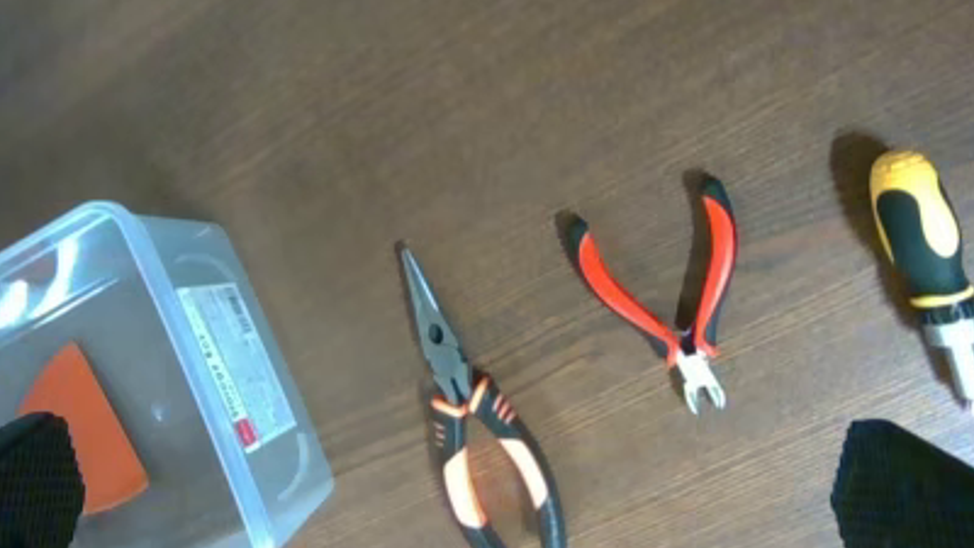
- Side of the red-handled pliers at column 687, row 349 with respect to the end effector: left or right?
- Right
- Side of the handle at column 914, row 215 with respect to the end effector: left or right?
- Right
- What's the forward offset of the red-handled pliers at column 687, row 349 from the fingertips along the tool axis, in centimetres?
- 23.2 centimetres
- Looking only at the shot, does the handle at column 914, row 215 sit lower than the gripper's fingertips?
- No
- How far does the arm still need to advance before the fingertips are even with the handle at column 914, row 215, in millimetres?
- 223 millimetres
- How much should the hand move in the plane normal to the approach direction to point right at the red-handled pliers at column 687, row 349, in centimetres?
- Right: 10.8 centimetres, then down: 16.1 centimetres
